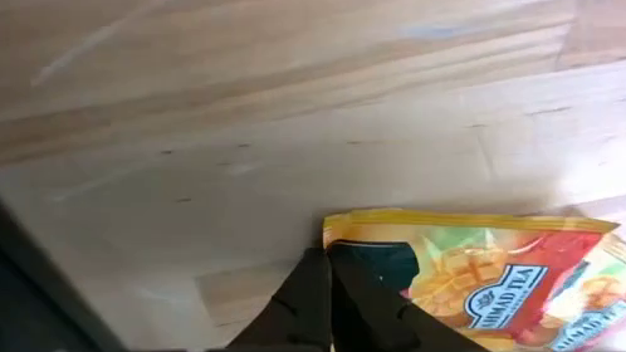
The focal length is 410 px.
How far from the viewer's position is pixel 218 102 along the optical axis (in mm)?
76

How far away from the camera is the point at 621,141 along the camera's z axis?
9.6cm

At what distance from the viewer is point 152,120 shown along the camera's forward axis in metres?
0.076

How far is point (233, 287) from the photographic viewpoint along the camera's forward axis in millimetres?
108

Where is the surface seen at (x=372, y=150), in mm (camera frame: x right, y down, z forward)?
(13, -5, 88)

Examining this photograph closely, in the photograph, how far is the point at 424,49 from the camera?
7.5cm

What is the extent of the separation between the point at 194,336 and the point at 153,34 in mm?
87

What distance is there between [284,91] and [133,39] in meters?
0.027

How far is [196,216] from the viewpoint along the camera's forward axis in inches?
3.63

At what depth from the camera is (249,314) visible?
11.5 cm

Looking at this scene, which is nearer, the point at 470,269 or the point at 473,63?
the point at 473,63

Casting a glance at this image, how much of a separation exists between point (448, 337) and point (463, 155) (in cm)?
4.4

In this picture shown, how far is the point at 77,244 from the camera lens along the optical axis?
9.1cm

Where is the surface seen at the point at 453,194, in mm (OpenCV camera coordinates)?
(34, 4, 99)

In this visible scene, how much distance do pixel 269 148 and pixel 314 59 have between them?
0.021 metres

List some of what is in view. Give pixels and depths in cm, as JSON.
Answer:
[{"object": "yellow-red tea sachet", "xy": [493, 279], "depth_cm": 11.3}]

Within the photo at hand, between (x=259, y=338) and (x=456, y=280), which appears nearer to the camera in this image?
(x=259, y=338)

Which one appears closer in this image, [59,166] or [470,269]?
[59,166]
